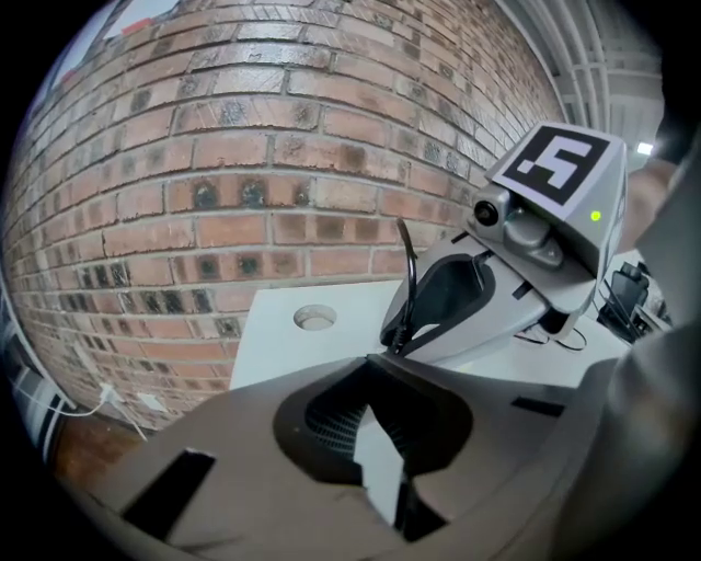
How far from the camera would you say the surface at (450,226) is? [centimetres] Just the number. 37.7
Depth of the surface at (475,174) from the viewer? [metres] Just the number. 0.347
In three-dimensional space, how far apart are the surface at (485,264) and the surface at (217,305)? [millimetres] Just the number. 377
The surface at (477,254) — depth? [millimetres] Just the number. 102
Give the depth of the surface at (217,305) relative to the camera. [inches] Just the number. 9.4
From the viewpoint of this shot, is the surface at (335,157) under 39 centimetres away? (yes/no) yes
